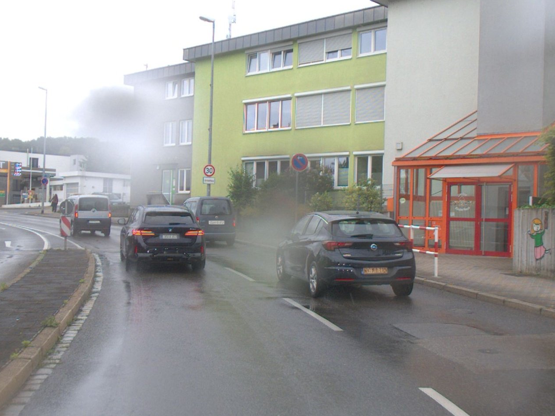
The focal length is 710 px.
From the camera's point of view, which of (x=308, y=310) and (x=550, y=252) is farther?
(x=550, y=252)

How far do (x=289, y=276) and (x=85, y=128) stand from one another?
10.3 meters

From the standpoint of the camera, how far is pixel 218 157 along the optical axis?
43.0 m

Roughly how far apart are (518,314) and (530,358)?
298 cm

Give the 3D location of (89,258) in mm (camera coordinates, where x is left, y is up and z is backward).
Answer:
(4745, -1211, -17690)

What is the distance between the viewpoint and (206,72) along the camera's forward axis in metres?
44.0

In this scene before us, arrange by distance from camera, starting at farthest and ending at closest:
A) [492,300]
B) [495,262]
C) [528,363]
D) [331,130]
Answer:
[331,130], [495,262], [492,300], [528,363]

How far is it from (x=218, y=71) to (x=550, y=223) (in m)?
30.5

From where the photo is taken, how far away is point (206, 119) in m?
43.8

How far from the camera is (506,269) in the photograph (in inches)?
639

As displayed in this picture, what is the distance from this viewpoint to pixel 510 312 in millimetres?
10636

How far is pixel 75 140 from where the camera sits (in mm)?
21838

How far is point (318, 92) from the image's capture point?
1490 inches

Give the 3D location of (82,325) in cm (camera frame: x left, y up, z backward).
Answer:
(251, -144, -898)

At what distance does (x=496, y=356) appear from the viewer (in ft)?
24.5

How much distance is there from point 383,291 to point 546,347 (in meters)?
3.89

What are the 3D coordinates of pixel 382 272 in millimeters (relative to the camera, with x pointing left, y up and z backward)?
(-1687, -993, -11498)

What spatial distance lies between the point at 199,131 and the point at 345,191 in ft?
44.8

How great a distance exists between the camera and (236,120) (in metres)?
42.1

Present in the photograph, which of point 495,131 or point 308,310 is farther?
point 495,131

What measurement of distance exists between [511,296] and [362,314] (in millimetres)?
2347

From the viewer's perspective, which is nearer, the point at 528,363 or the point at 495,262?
the point at 528,363

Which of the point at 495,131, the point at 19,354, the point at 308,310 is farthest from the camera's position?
the point at 495,131
